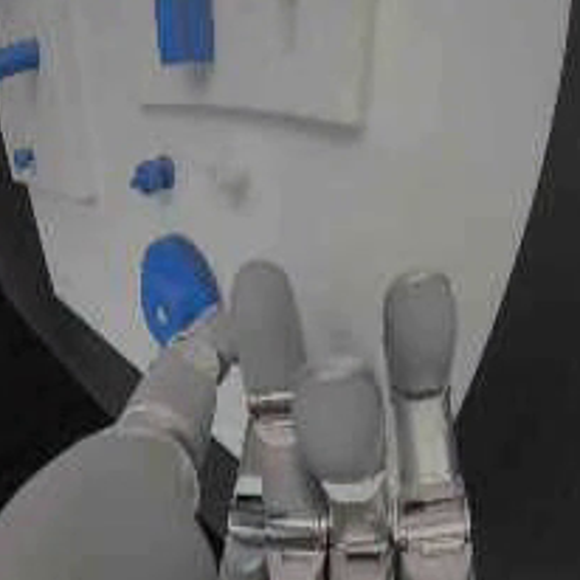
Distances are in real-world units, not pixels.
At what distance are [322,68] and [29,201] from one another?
359 millimetres

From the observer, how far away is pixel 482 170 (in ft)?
0.364

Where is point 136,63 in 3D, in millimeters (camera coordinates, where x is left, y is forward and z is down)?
(68, 174, -92)

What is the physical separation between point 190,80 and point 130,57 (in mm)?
46

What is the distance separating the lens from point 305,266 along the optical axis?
0.163m

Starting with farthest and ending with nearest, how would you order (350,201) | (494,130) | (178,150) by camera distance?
1. (178,150)
2. (350,201)
3. (494,130)

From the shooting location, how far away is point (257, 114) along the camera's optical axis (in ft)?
0.500

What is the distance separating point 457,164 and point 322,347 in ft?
0.276

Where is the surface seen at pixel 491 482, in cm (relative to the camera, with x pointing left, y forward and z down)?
(-8.4, 14.0, 5.5)

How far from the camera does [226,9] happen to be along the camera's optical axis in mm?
135

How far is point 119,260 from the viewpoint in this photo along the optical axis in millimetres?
260

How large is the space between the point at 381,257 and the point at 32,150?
26.4 centimetres

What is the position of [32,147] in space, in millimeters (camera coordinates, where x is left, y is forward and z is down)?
(188, 257, -102)

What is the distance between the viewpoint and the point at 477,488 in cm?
14.4

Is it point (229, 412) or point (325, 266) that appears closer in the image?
point (325, 266)

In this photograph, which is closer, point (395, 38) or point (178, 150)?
point (395, 38)

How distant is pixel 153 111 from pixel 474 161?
14.5 centimetres

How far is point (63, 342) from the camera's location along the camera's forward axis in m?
0.438

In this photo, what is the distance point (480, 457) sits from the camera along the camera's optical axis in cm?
14.0

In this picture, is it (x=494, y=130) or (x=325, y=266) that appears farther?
(x=325, y=266)

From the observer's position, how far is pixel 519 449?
0.129 meters

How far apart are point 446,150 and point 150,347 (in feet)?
0.741

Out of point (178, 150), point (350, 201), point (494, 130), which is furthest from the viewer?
point (178, 150)
